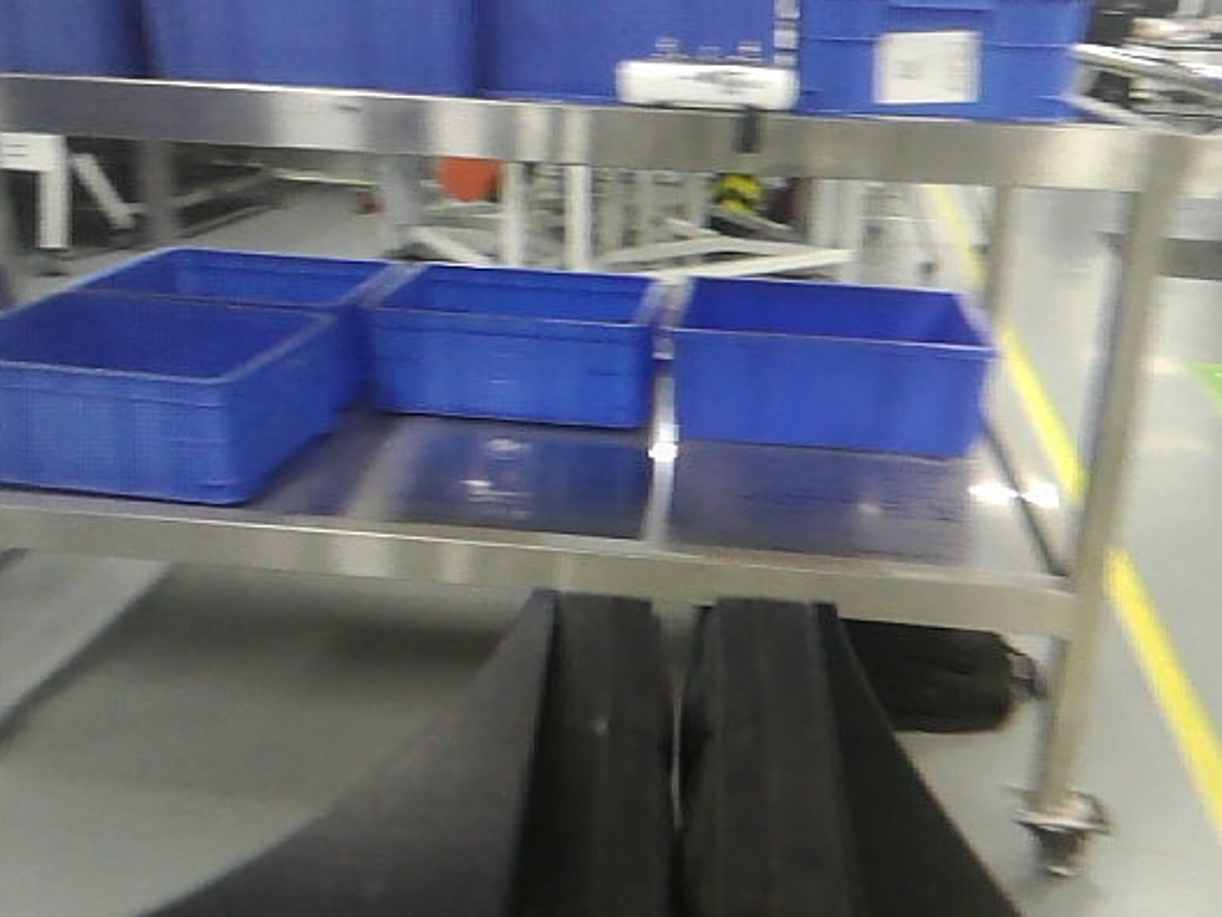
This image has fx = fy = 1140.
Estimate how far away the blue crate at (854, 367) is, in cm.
156.3
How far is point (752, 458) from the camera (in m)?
1.58
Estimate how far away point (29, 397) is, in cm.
136.7
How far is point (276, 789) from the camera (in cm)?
146.9
